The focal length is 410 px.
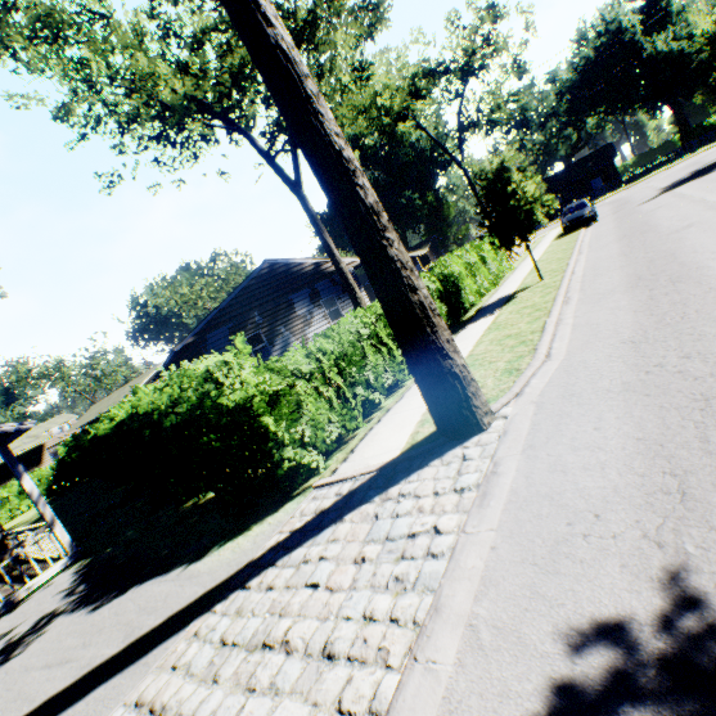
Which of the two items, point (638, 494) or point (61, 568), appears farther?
point (61, 568)

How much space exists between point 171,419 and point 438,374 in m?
4.72

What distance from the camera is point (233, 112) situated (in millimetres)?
22796

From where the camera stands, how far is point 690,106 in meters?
74.7

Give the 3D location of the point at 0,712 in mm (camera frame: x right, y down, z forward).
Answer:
(-4613, 4580, 5336)

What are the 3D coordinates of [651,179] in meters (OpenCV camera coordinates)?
(26.47, -16.13, 36.98)

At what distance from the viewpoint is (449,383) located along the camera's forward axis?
5970 mm

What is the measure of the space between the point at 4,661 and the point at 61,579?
3.10 m

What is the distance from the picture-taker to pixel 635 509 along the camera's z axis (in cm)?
335

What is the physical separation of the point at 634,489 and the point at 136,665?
5.71 metres

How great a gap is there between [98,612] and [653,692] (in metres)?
7.85

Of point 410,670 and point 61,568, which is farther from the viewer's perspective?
point 61,568

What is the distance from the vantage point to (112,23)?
54.7 ft

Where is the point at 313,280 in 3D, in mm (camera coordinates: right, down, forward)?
(-2615, -4471, 23904)

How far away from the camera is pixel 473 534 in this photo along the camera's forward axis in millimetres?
4016

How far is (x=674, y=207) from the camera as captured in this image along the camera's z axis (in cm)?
1649

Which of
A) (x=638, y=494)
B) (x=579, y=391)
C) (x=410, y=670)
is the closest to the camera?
(x=410, y=670)

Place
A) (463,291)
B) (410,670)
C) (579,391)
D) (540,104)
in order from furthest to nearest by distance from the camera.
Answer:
(540,104)
(463,291)
(579,391)
(410,670)

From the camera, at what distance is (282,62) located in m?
5.39

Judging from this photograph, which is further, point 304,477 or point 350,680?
point 304,477

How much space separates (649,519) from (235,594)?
15.2 ft

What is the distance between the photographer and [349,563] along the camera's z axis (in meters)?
4.54

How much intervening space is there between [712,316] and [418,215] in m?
70.2
